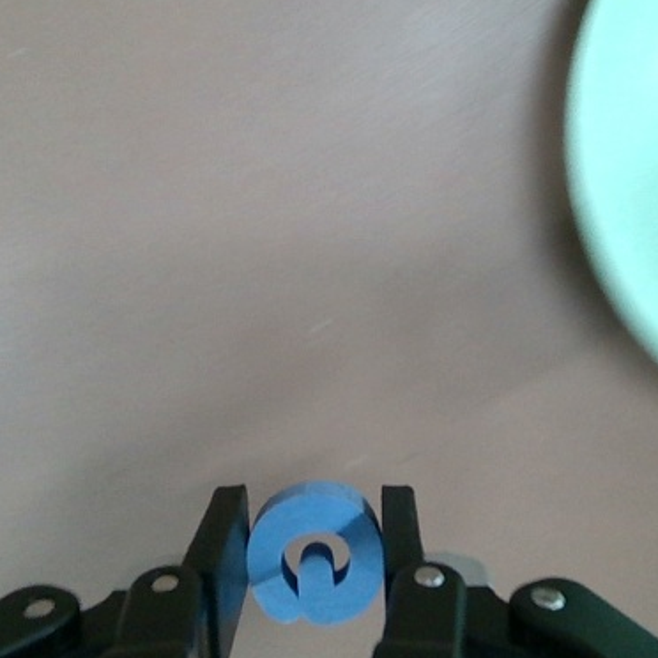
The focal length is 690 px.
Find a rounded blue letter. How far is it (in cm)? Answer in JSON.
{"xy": [312, 558], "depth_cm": 14.8}
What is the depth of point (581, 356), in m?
0.235
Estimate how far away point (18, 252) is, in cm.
22.1
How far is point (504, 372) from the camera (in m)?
0.235
